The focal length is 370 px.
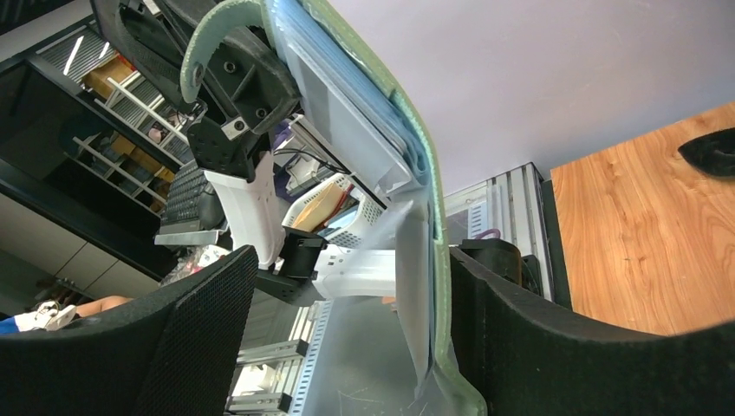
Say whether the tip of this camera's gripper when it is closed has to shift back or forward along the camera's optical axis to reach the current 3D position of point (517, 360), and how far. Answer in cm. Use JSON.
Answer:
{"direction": "back", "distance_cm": 7.3}

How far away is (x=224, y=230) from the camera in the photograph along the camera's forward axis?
1.749ft

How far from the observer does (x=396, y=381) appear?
0.58 metres

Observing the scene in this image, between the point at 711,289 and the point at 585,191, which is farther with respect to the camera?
the point at 585,191

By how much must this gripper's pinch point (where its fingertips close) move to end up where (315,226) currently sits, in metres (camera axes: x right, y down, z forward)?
(-0.118, 0.034, 0.812)

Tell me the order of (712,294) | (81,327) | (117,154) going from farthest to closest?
(117,154) > (712,294) > (81,327)

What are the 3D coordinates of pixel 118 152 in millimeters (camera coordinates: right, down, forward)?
(-2641, -577, 3976)

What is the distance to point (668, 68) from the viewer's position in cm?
51.6

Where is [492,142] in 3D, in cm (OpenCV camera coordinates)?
(23.3, -11.5, 67.5)

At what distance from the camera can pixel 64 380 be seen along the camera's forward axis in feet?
0.18

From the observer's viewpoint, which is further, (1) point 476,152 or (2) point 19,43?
(2) point 19,43

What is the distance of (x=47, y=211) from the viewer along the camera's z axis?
11.124ft

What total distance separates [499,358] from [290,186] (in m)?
1.33

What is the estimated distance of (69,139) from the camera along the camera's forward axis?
12.334ft

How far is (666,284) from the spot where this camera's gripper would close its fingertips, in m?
0.45

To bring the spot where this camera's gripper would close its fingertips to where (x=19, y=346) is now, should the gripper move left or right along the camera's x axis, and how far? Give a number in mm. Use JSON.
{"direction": "left", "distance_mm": 38}

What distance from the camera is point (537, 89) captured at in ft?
1.92

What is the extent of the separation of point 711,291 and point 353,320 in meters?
0.55

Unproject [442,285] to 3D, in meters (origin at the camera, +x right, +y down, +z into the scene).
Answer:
(0.021, 0.021, 0.100)

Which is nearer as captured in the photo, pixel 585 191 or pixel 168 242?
pixel 585 191

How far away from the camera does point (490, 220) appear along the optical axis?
666 mm

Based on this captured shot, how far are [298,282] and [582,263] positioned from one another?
382 mm

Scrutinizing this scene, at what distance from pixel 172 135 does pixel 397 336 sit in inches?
162.64

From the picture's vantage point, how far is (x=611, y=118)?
1.928 ft

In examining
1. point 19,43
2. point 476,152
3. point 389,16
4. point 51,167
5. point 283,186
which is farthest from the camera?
point 51,167

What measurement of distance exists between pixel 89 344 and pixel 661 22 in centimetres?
66.0

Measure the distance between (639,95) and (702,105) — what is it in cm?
8.3
